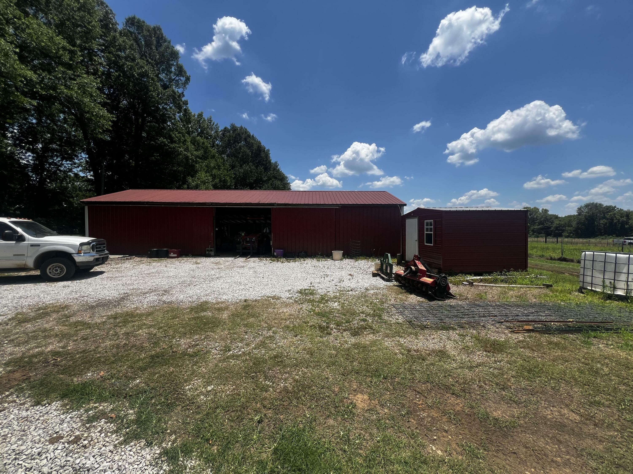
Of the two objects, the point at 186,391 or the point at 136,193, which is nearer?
the point at 186,391

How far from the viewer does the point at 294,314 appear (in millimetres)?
4801

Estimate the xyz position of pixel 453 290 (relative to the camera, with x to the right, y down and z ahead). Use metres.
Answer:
(3.95, 1.55, 6.82)

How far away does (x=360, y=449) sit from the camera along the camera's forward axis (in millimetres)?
1864

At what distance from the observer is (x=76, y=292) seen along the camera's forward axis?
6.12m

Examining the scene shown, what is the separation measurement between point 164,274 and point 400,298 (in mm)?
8125

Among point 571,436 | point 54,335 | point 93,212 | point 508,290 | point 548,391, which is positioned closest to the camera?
point 571,436

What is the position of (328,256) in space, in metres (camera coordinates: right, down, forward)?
(0.72, 1.17, 13.80)

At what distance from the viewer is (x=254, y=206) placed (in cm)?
1323

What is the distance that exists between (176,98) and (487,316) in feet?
93.9

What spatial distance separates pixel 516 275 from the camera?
8.16 m

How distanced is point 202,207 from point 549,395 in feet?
47.6

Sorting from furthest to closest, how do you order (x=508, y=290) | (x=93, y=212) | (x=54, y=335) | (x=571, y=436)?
(x=93, y=212), (x=508, y=290), (x=54, y=335), (x=571, y=436)

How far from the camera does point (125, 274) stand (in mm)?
8477

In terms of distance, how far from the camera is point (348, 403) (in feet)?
7.79

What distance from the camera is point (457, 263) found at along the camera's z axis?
8789mm

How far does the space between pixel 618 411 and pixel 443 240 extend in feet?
22.4

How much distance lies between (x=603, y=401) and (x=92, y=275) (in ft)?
39.3

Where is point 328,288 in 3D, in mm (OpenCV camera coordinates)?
(343, 1505, 6906)

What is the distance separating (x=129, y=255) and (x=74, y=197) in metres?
14.1

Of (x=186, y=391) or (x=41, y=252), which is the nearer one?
(x=186, y=391)

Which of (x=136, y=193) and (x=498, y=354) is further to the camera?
(x=136, y=193)

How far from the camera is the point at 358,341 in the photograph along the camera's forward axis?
3.67 metres
